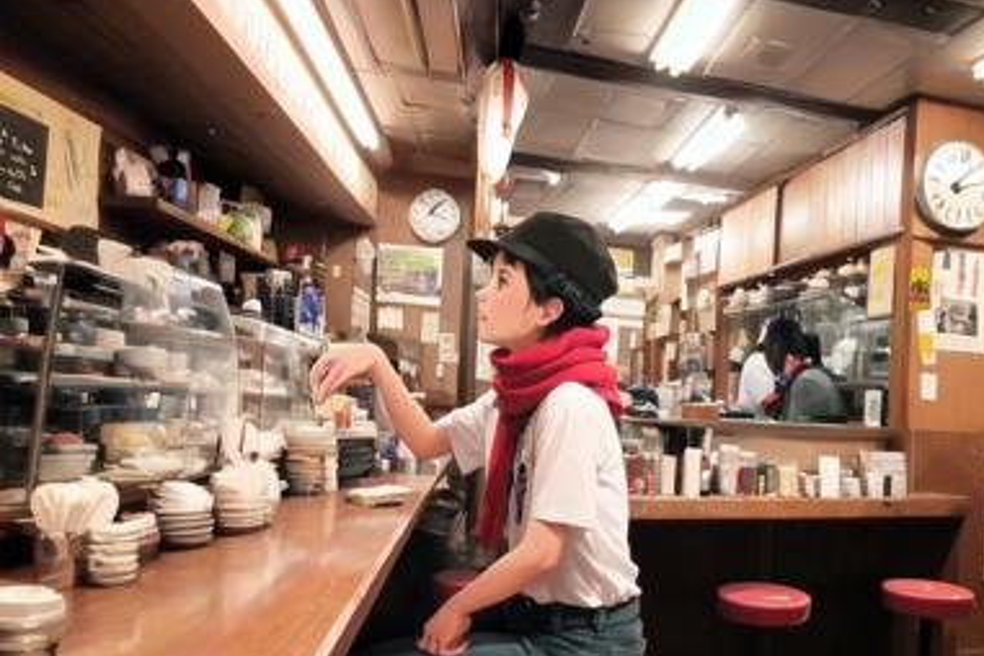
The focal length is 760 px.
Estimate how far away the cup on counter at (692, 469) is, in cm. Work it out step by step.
Opposite edges: (693, 447), (690, 497)
Real size: about 21.7 cm
Size in the image = sqrt((693 - 690)^2 + (497 - 447)^2) = 50 px
Depth = focal length * real size / size in the image = 760 * 21.7 / 50 = 329.8 cm
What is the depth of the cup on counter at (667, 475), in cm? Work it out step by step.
Opposite edges: (668, 454), (667, 496)
Real size: about 17.9 cm
Size in the image = sqrt((668 - 667)^2 + (496 - 454)^2) = 42 px
Depth = focal length * real size / size in the image = 760 * 17.9 / 42 = 323.9 cm
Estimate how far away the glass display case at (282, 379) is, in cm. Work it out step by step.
Opposite edges: (261, 317), (261, 429)
Real size: about 35.2 cm
Size in the image = 429 - 317 = 112 px
Depth = focal length * real size / size in the image = 760 * 35.2 / 112 = 238.9 cm
